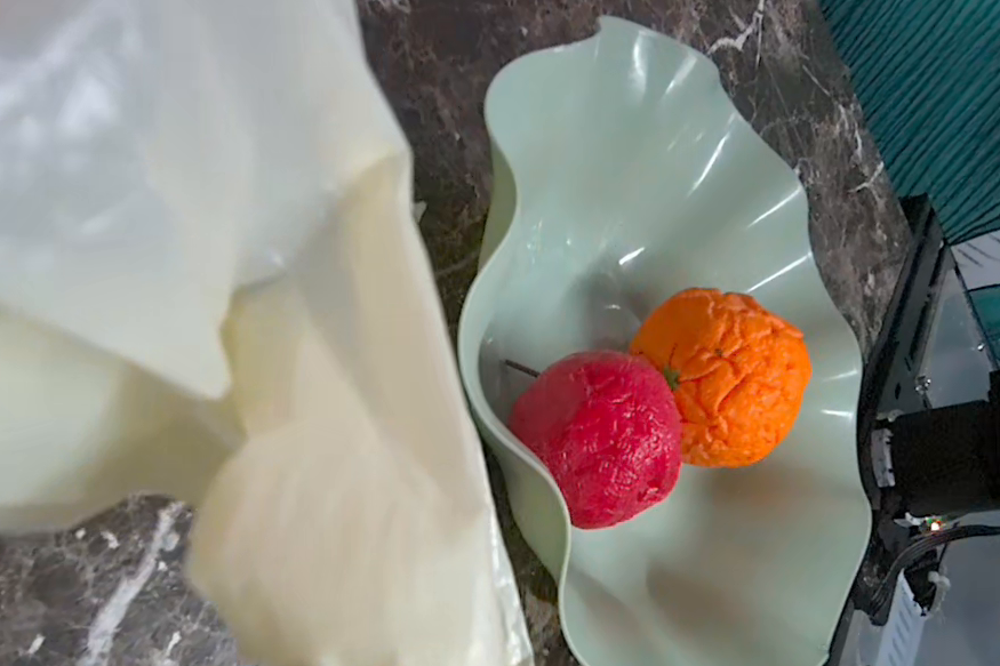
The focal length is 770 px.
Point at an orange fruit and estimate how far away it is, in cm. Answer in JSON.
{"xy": [730, 356], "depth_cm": 27.9}
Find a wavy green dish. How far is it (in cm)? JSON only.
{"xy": [647, 200], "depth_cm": 31.9}
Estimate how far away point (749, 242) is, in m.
0.336
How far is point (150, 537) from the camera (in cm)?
18.8
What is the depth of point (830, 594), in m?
0.300
